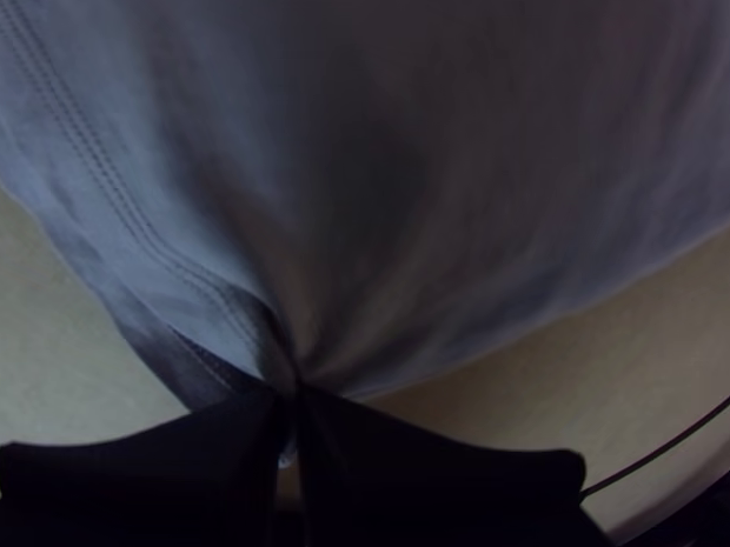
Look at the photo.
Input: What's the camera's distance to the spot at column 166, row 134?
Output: The spot at column 166, row 134 sits about 2.7 inches away.
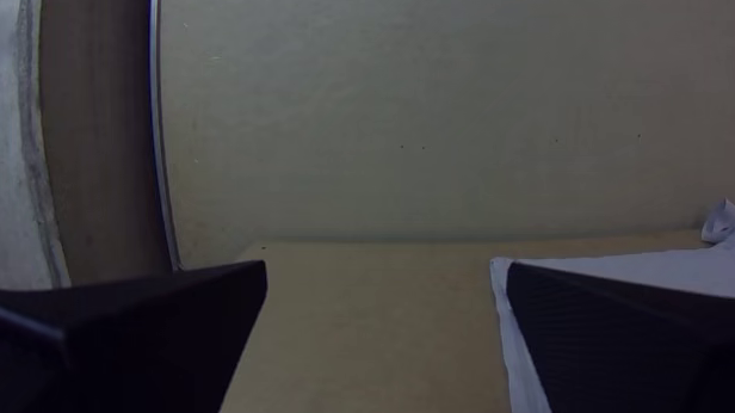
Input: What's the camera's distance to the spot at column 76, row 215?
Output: The spot at column 76, row 215 sits about 19.0 inches away.
